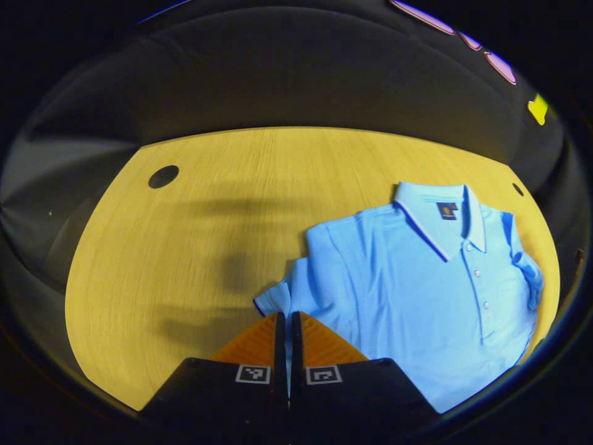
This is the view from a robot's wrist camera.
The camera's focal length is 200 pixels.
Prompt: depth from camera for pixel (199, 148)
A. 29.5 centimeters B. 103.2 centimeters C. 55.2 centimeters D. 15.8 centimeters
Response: A

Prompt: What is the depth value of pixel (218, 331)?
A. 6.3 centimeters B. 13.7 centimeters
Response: B

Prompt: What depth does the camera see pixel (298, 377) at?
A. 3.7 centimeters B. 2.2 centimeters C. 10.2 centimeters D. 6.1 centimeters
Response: D

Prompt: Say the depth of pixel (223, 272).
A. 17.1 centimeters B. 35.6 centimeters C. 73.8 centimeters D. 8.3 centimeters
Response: A

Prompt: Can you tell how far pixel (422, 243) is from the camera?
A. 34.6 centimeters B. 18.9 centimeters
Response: B

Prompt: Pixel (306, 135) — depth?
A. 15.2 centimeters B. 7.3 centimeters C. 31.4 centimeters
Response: C

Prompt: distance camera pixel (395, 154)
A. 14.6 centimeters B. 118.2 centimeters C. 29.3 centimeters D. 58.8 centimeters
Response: C

